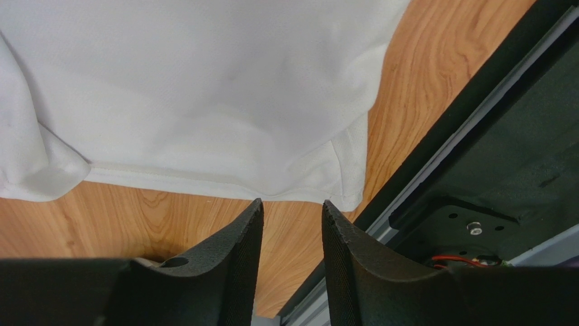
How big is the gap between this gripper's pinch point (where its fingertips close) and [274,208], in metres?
0.095

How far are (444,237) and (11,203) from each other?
386mm

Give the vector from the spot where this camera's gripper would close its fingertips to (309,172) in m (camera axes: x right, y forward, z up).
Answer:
(0.012, 0.057, 0.014)

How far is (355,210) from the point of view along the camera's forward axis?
23.5 centimetres

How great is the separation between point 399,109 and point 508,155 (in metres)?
0.078

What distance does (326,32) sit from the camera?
0.454ft

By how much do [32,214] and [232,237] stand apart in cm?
30.0

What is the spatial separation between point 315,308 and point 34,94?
0.365m

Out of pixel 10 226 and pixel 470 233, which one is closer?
pixel 470 233

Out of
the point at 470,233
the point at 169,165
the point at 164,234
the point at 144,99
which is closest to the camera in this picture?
the point at 144,99

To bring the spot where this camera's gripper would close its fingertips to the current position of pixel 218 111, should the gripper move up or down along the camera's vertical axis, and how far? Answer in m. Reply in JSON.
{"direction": "up", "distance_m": 0.052}

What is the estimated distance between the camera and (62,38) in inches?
5.90

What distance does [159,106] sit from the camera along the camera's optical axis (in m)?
0.176

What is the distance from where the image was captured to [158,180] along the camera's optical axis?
0.227m

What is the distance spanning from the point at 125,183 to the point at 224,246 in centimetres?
18.8

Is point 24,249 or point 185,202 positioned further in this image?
point 24,249

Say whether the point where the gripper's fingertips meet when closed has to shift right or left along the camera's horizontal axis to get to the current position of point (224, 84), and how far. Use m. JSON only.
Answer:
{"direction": "left", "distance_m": 0.037}

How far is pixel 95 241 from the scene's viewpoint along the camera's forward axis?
1.009 ft

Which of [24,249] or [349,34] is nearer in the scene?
[349,34]

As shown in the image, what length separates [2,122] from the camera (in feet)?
0.639

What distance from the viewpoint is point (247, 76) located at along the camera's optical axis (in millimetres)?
158

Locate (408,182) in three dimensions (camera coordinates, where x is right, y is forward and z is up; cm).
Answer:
(8.4, 21.4, -1.2)

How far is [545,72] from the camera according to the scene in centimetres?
14.2

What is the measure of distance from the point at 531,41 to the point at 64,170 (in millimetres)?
308

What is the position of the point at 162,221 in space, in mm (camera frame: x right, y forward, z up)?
(-121, 270, -51)

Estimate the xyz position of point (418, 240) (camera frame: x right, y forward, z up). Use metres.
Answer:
(0.105, 0.248, -0.063)

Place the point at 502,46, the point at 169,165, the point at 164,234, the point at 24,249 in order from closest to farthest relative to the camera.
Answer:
the point at 502,46 → the point at 169,165 → the point at 164,234 → the point at 24,249
